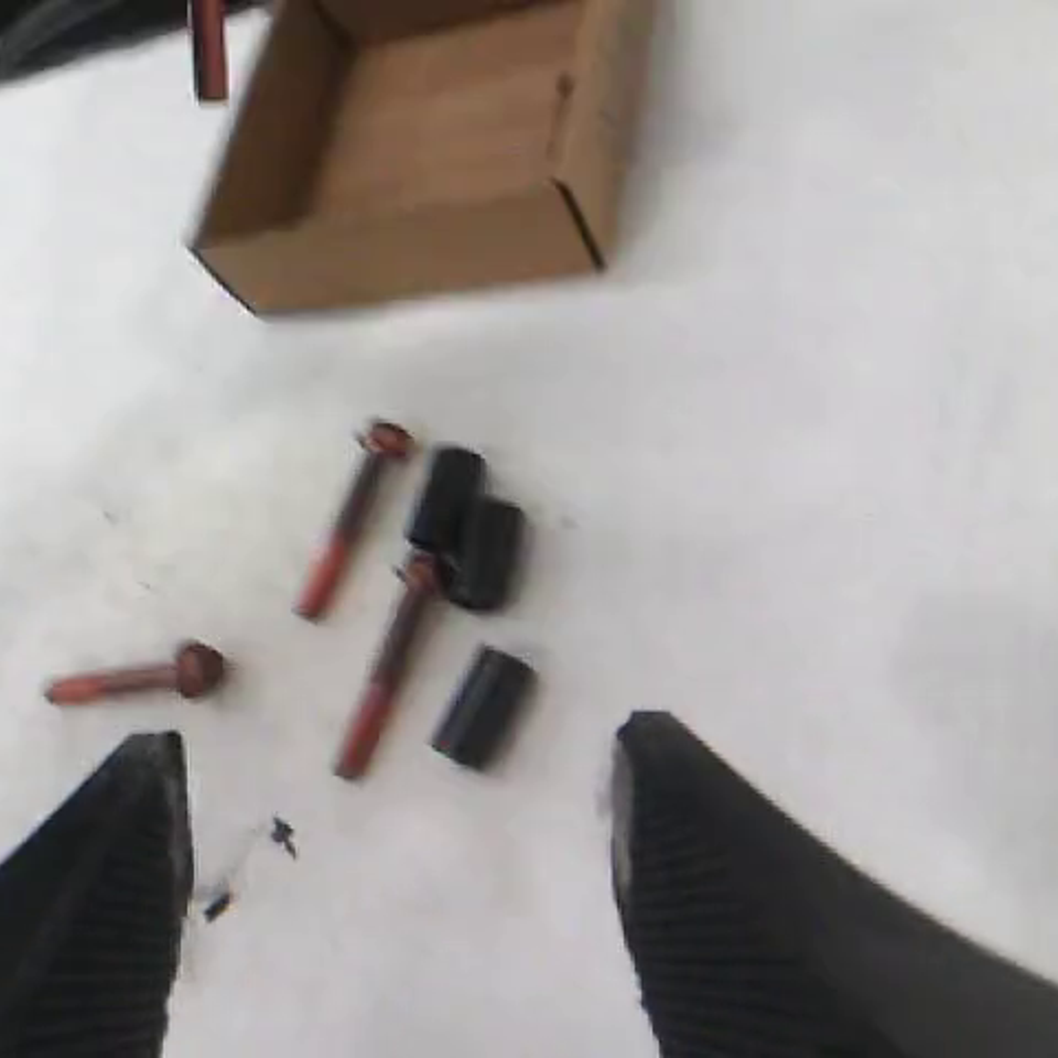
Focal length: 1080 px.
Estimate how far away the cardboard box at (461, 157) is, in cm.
37.2
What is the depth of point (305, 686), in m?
0.33
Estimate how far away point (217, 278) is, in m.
0.38
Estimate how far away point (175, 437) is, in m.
0.39
